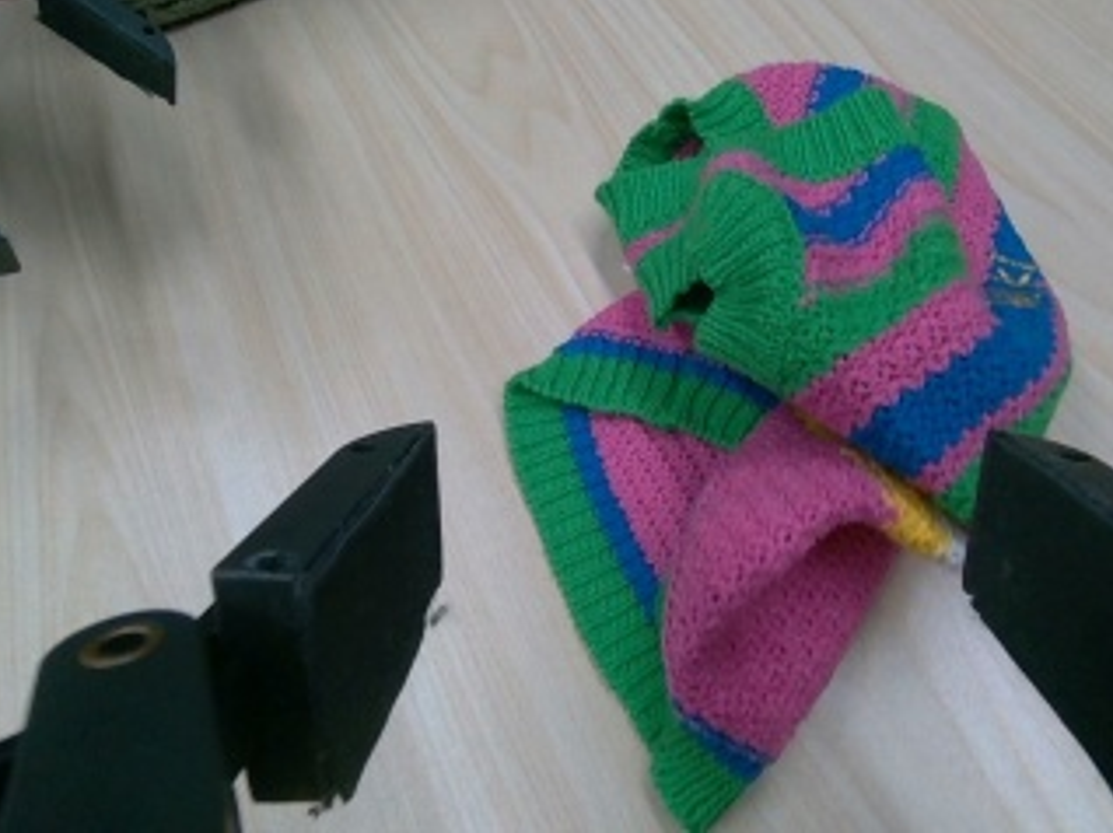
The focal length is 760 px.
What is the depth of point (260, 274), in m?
0.26
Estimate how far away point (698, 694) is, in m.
0.16
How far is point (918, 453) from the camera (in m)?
0.15
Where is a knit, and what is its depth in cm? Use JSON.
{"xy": [726, 505], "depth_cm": 16.8}
